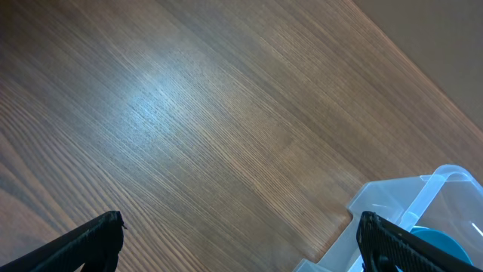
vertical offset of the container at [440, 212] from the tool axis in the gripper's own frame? down: 0.168 m
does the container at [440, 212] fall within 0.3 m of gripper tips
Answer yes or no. no
